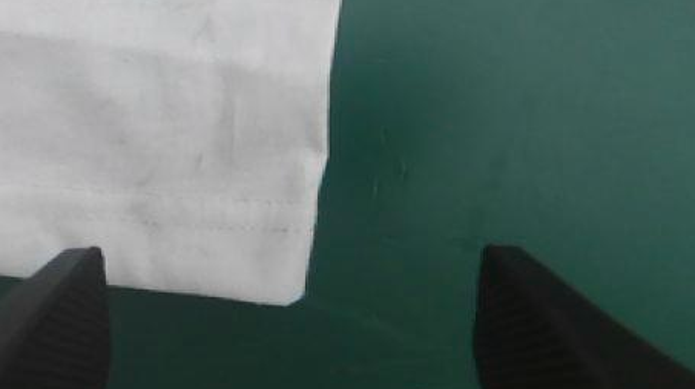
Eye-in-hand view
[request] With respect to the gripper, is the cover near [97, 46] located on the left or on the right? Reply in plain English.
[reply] In the photo, the cover near [97, 46] is found to the left of the gripper.
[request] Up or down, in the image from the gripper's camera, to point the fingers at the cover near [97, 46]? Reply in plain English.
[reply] In the gripper's camera frame, the direction toward the cover near [97, 46] is up.
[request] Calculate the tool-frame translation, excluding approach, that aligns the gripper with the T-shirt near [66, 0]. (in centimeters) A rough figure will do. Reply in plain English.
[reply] Lining the jaws up with the T-shirt near [66, 0] requires a translation of 5 cm left and 4 cm up.
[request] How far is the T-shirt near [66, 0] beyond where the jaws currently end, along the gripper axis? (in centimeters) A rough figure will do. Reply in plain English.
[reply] To be level with the T-shirt near [66, 0], the gripper must still advance 5 cm.
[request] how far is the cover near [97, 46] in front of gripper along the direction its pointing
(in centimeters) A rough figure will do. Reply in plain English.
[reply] To be level with the cover near [97, 46], the gripper must still advance 5 cm.
